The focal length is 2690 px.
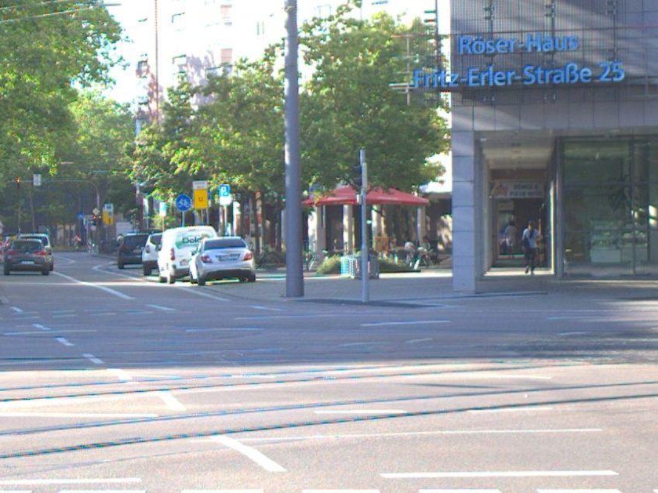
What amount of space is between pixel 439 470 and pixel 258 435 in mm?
3449

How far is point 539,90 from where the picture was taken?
64.6 meters

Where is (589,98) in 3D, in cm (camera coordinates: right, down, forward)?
(615, -348, 6415)

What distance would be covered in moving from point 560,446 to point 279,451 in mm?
2030

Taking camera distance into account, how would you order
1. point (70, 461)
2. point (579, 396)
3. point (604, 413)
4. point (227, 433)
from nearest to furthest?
point (70, 461)
point (227, 433)
point (604, 413)
point (579, 396)

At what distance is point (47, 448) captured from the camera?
65.2ft

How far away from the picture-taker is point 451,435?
20.1 metres

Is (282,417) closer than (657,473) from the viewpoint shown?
No

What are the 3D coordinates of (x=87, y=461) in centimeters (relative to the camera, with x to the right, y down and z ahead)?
(-168, 148, 1858)

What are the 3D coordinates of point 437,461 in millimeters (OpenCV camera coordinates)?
(731, 1445, 18217)

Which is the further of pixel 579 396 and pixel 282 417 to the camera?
pixel 579 396

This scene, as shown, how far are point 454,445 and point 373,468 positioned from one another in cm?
164

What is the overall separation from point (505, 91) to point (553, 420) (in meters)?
43.4

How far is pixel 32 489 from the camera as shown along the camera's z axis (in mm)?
16363

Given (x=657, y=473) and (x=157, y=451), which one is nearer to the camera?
(x=657, y=473)

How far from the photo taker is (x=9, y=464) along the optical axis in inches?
726

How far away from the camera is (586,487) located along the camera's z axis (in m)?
16.5

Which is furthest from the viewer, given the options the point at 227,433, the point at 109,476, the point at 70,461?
the point at 227,433

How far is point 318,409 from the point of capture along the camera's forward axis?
78.5 feet

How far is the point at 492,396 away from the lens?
25.4 m

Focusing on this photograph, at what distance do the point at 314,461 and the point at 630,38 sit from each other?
4652 cm

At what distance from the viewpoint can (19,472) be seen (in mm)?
17729

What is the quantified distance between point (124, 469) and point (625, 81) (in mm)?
46091
